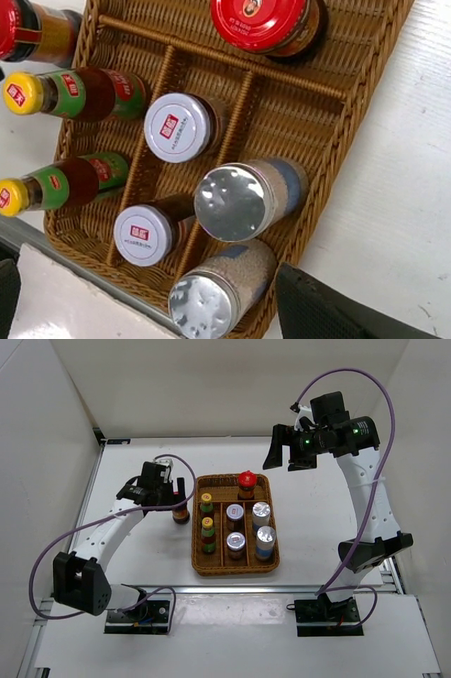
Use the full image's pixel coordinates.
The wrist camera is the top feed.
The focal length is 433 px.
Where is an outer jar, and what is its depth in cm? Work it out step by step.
Position in the image: (15, 23)
Edges: (14, 61), (27, 0)
Span in pixels = √((27 - 14)² + (61 - 0)²) = 62 px
Physical span ≈ 6.0 cm
Distance from the camera = focal length · physical span / span in pixels = 433 · 6.0 / 62 = 41.9 cm
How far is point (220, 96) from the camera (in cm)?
45.8
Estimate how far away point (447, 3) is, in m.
0.358
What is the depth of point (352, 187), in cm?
42.3
